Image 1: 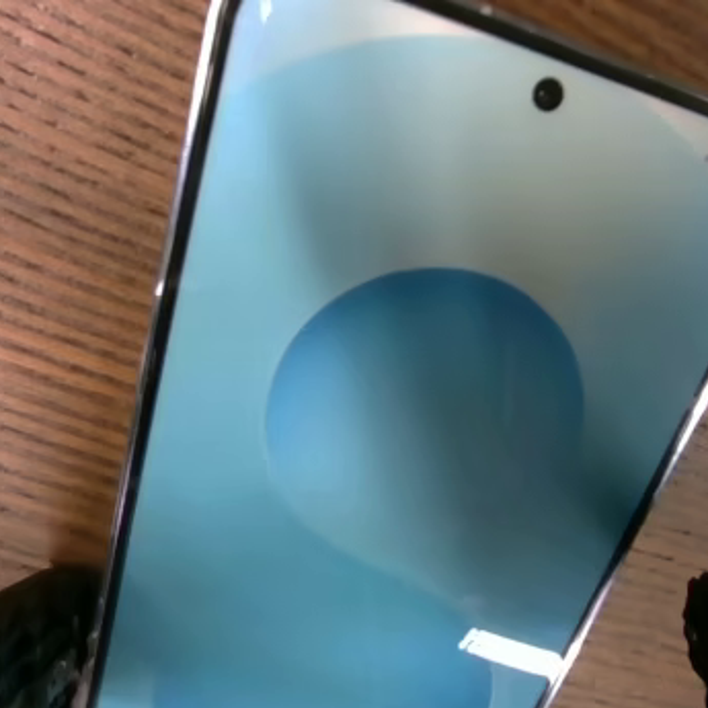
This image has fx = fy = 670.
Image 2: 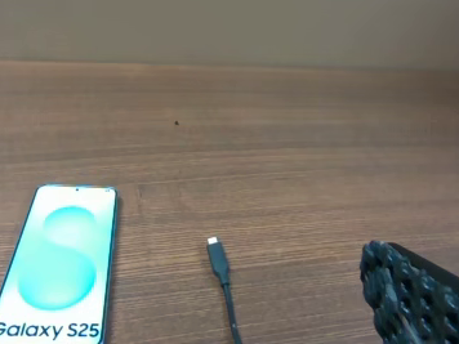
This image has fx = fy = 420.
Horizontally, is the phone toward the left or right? left
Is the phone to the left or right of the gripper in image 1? right
